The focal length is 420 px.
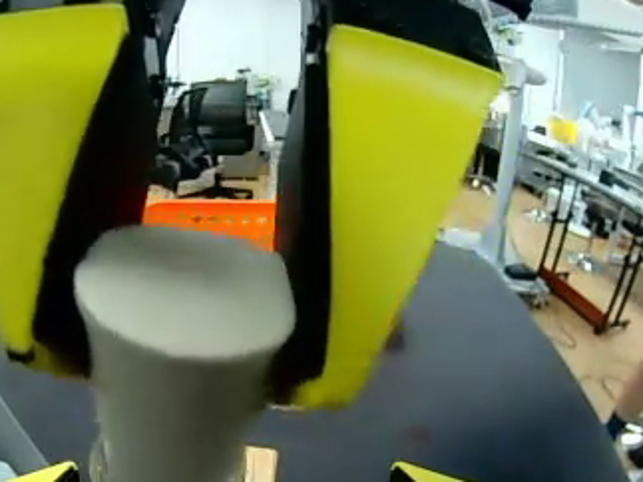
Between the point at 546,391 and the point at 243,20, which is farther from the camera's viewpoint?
the point at 243,20

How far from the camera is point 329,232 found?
7.3cm

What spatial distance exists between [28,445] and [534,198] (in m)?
5.20

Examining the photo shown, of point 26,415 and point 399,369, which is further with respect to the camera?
point 399,369

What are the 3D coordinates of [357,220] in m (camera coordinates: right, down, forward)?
(0.006, -0.004, 0.074)

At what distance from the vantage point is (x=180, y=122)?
220.8 cm

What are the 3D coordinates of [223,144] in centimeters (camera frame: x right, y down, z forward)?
(-66.9, -70.6, 293.0)

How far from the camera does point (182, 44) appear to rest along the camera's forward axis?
461.4 centimetres

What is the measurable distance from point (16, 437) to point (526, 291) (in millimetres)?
2350

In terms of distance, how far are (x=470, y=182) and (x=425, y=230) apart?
4.98m

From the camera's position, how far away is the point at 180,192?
3.17 m

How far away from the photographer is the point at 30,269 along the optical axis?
0.204 ft

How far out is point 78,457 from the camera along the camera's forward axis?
0.24 meters

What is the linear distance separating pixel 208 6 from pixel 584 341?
4.95 m

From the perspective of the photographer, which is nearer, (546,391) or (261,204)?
(546,391)

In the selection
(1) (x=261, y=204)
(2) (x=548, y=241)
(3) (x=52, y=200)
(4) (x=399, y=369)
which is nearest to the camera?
(3) (x=52, y=200)

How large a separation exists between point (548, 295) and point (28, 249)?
8.258 ft

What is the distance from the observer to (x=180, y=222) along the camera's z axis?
0.53 metres

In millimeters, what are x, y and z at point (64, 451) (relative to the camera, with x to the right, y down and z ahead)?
(-190, 156, 247)

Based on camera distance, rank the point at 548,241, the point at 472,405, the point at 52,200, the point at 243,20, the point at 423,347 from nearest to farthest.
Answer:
the point at 52,200, the point at 472,405, the point at 423,347, the point at 548,241, the point at 243,20

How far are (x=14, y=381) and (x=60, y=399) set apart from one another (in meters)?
0.06

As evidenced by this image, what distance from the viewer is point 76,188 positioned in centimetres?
6.5

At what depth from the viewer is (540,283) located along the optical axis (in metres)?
2.20
